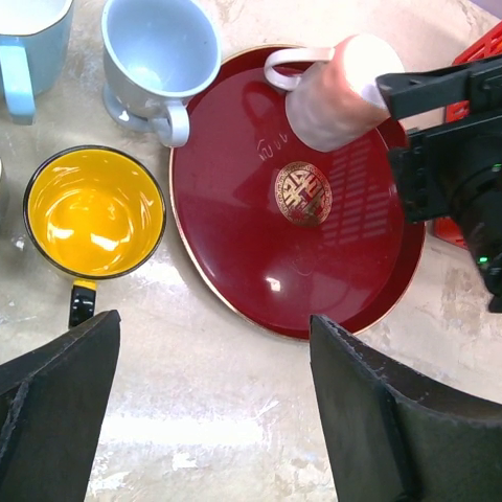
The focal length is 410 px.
Question: Which image half, left or right, should the arm drop a lid in so it is on the other side from the light blue mug seen at [162, 54]?
Answer: right

Question: If this photo were rotated a quarter turn anticlockwise, which part would the light blue mug seen at [162, 54] end up in, top or bottom?
Answer: bottom

